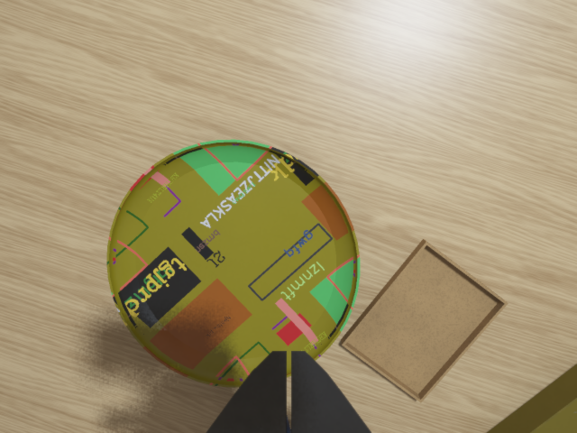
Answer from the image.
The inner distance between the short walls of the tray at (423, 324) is 9 centimetres.
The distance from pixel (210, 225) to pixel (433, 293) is 17 centimetres.
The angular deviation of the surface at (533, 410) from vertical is 0°.
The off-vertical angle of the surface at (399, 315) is 90°.
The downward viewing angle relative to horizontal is 81°.
